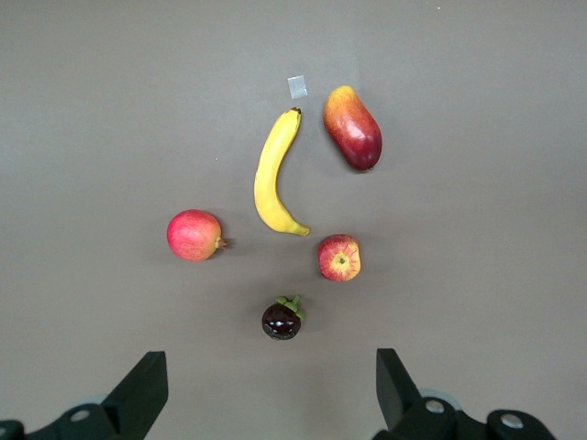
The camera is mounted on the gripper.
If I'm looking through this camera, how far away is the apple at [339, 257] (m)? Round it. 0.51
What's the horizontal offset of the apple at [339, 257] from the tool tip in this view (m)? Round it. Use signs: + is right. 0.07
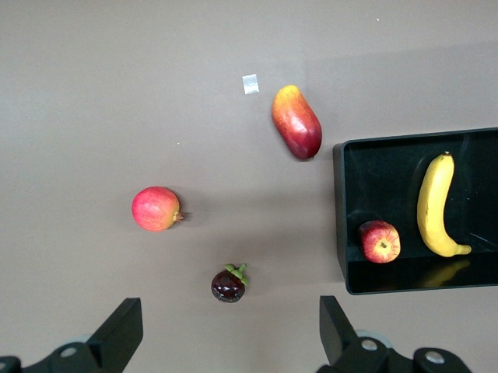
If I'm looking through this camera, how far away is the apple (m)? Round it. 0.49
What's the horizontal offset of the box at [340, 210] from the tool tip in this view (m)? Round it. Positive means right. 0.15
